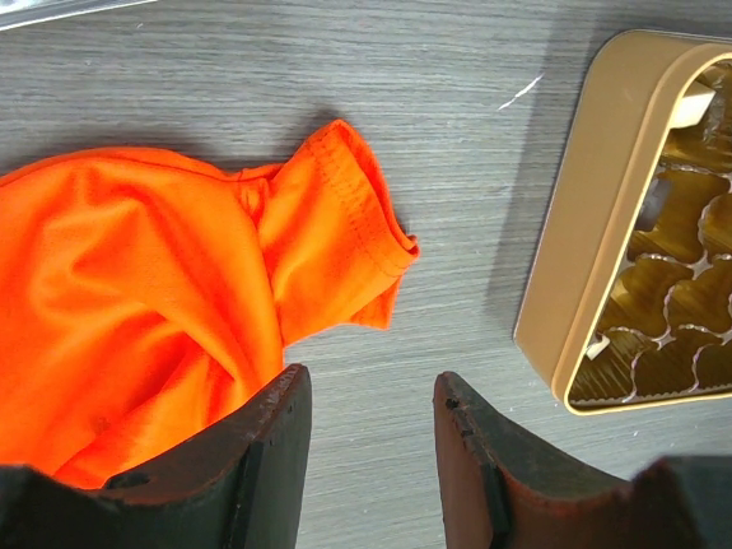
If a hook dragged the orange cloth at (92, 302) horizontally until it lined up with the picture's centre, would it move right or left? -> right
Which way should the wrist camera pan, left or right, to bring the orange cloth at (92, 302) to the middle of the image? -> left
